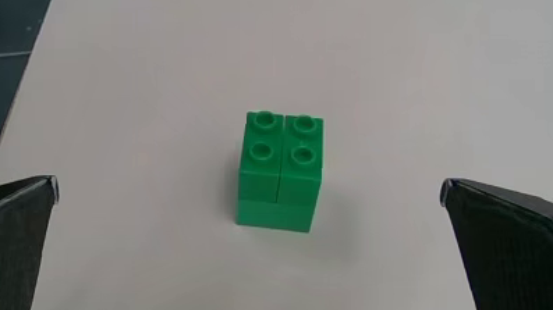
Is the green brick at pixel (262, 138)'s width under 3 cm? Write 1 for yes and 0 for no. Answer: 1
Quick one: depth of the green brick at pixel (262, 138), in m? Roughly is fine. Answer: 0.20 m
